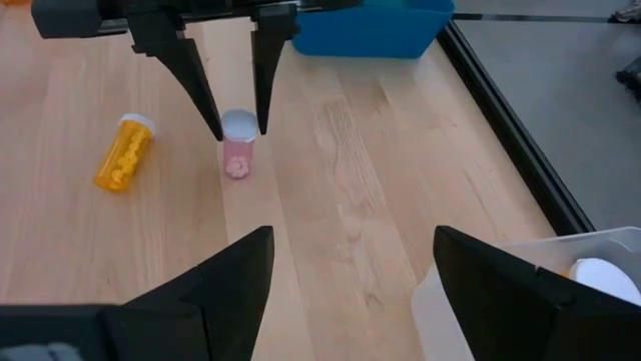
Q1. How far is the fingertip position from the orange bottle located at (124, 151)? Round it. If it isn't there, say "missing".
A1. about 0.23 m

Q2. how far is the small pale pink bottle located at (237, 148) off the gripper centerline, left or right? Round it. If it isn't there, say "missing".
A2. left 0.07 m

